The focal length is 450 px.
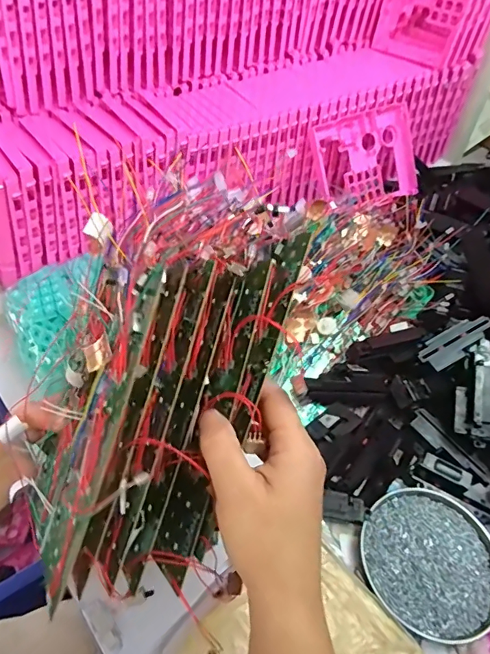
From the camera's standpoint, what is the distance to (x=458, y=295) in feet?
1.838

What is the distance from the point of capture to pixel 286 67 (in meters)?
0.718

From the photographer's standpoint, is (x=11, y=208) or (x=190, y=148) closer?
(x=11, y=208)

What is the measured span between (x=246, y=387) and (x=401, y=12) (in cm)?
70.3

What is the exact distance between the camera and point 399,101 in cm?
69.0

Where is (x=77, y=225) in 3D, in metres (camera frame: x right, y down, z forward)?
(-0.215, -0.128, 0.564)

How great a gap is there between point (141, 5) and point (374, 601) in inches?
28.17

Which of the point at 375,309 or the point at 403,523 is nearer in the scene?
the point at 403,523

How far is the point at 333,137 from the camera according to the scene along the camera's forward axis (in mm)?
664

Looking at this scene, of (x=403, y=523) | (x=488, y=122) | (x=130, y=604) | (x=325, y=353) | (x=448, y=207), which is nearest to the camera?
(x=130, y=604)

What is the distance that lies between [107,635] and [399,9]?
2.939 ft

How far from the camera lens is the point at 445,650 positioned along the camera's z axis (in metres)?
0.416

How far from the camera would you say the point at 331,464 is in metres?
0.475

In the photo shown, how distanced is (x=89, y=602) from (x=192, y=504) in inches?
8.32

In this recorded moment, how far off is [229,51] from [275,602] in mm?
694

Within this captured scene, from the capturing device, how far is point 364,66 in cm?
76.9

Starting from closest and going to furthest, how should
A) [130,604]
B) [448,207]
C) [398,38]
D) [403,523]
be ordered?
[130,604]
[403,523]
[448,207]
[398,38]

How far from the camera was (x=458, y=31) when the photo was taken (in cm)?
66.9

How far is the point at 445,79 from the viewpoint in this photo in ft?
2.337

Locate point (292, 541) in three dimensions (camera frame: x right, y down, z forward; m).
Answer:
(0.025, 0.115, 0.236)

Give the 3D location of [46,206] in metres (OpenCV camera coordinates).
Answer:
(-0.238, -0.142, 0.525)

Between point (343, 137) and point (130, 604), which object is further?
point (343, 137)

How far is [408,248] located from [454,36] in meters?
0.320
